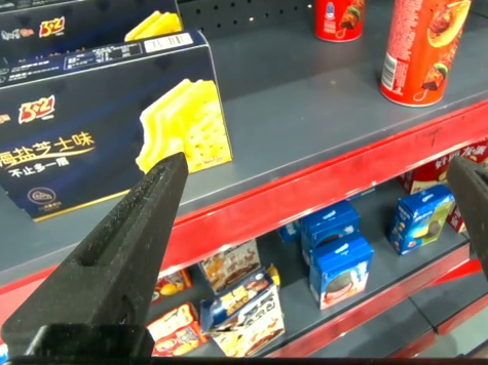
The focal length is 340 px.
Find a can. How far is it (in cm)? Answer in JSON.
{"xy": [424, 52], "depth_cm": 30.6}
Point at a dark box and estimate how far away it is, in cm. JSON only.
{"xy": [65, 149], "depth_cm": 22.1}
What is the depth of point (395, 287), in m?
0.628
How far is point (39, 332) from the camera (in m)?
0.063
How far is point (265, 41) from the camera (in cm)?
45.5
